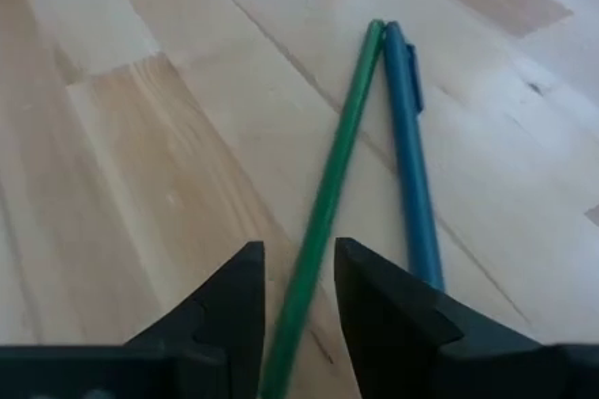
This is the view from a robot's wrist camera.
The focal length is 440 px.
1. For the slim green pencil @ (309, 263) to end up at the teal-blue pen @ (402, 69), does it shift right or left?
right
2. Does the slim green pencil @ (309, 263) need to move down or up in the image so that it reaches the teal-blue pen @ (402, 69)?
up
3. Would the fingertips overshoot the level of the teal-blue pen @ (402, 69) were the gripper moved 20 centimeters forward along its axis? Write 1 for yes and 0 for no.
1
